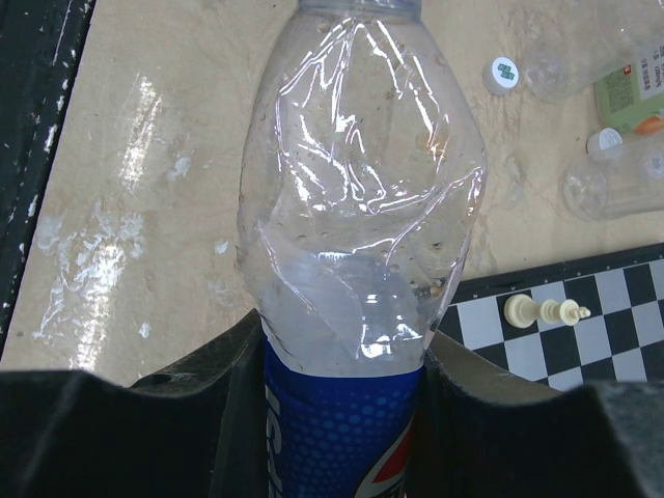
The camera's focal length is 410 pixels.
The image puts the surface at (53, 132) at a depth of 24.7 cm.
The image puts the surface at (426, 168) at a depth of 7.5 cm.
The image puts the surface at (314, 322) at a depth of 7.6 cm.
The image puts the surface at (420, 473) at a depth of 9.1 cm.
